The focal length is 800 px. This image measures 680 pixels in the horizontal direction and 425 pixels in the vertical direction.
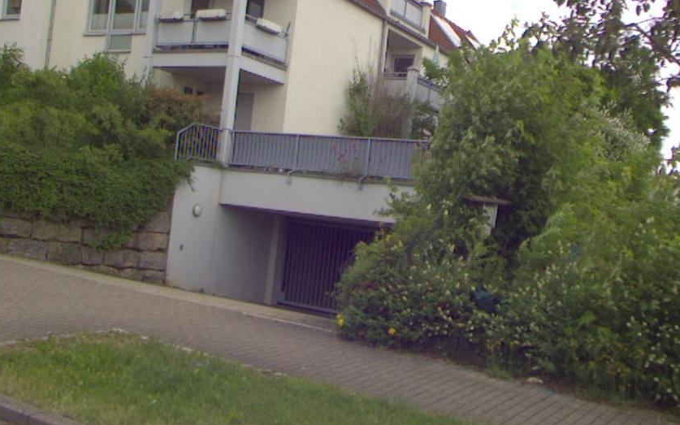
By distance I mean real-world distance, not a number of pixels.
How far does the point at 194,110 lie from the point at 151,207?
2713 millimetres

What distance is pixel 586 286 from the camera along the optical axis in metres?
7.58

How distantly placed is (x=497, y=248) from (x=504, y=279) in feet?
1.58

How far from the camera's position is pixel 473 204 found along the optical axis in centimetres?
977

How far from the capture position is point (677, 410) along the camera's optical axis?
694 centimetres

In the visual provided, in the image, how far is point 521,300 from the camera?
8.20m

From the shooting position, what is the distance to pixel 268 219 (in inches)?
829

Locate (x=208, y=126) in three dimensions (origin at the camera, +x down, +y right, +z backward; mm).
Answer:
(-2044, -3232, -19872)

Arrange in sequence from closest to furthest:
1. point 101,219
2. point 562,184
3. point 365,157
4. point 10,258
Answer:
1. point 562,184
2. point 10,258
3. point 101,219
4. point 365,157

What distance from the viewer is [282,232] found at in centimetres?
2127

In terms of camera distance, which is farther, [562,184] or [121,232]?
[121,232]

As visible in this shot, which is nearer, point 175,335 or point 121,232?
point 175,335

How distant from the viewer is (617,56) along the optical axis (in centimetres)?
454

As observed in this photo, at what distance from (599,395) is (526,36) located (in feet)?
11.5

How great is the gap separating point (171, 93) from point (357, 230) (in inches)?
218

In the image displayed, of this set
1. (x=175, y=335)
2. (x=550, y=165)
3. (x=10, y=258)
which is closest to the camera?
(x=175, y=335)

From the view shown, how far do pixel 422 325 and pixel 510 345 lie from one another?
39.3 inches

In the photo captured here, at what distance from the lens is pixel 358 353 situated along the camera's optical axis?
818 cm

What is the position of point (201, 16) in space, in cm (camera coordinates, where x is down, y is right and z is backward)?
(-467, -343, -2001)

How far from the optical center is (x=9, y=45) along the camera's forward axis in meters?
24.0

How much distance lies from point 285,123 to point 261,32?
2376mm

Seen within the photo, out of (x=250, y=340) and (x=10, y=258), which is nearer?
(x=250, y=340)

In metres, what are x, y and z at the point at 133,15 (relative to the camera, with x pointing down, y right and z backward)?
(-6.19, -6.72, -26.30)
